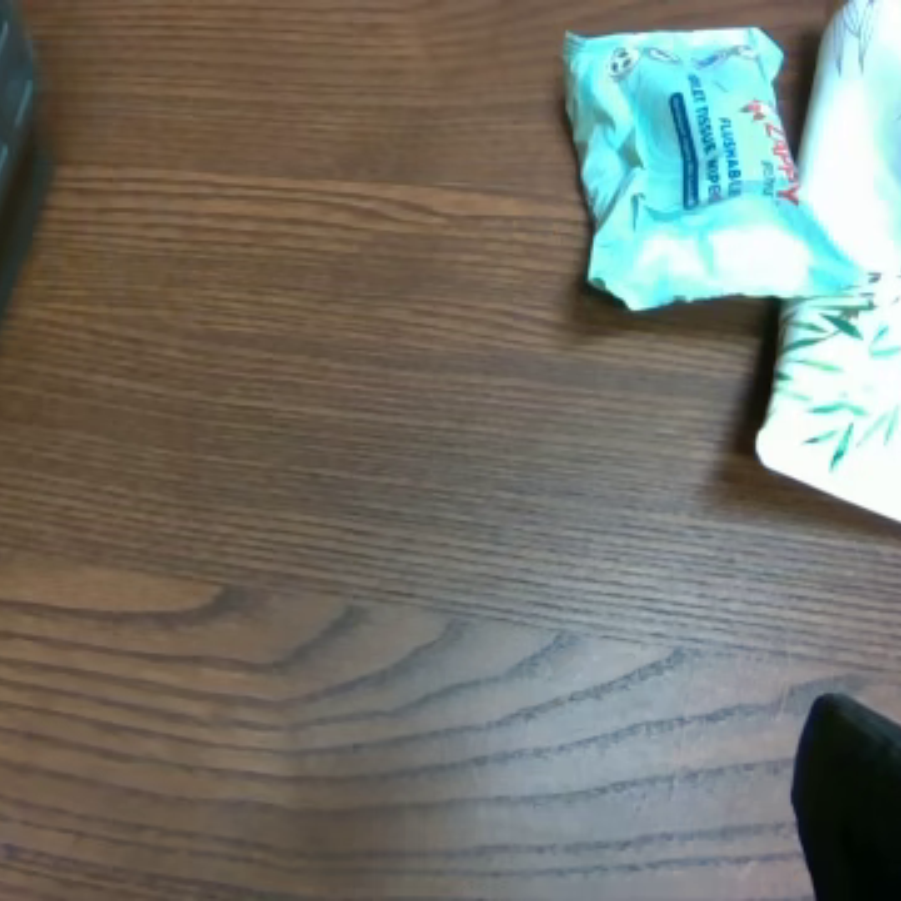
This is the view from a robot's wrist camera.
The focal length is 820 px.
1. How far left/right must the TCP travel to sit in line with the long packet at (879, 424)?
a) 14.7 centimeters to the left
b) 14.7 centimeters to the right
b
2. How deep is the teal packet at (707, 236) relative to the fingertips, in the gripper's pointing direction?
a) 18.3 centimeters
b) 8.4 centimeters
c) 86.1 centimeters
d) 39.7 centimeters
a
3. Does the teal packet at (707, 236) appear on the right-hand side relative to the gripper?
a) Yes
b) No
a
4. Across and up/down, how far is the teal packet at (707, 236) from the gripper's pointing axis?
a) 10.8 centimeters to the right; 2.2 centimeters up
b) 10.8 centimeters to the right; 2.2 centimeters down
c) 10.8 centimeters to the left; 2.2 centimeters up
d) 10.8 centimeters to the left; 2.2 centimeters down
a
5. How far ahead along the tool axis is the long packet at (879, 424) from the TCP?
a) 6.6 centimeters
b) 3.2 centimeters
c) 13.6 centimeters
c
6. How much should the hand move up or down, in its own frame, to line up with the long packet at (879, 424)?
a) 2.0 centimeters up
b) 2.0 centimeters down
b
